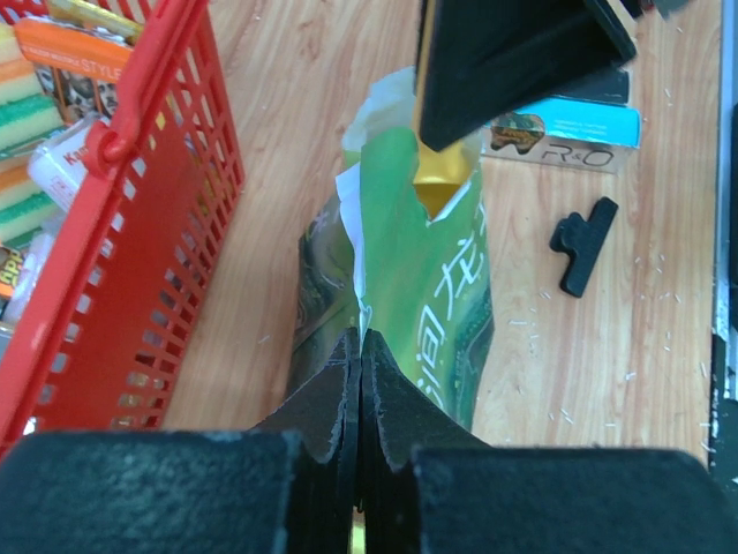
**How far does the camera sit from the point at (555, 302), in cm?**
44.8 cm

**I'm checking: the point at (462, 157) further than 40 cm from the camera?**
no

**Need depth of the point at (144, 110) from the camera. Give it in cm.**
23.7 cm

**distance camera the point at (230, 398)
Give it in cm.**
42.6 cm

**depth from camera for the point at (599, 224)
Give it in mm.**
460 mm

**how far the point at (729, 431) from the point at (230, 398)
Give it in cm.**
41.9 cm

